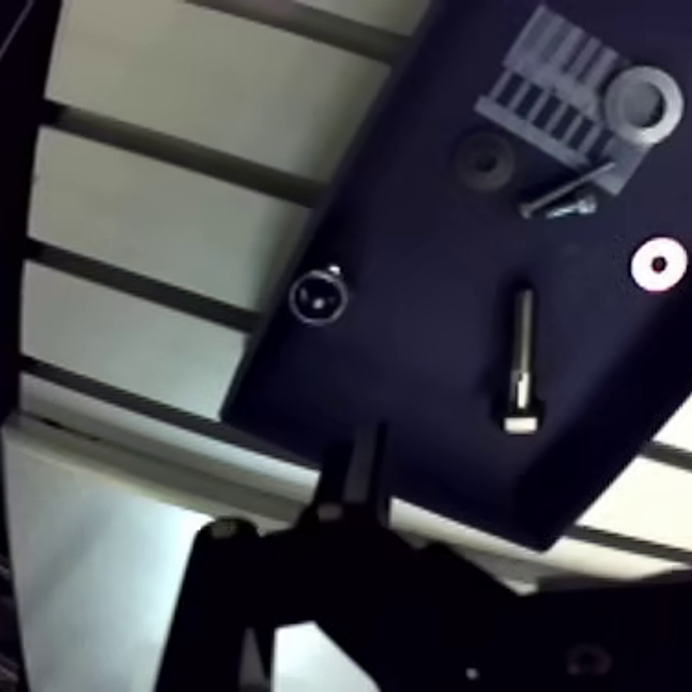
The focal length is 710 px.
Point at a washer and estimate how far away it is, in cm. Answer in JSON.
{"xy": [656, 267], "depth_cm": 21.5}
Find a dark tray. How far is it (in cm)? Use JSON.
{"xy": [398, 276], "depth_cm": 21.6}
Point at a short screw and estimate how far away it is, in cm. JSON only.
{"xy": [584, 207], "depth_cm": 19.7}
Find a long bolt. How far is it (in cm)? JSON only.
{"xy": [523, 359], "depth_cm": 22.0}
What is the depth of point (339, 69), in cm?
18.8
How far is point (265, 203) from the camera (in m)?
0.210
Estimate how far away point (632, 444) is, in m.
0.225
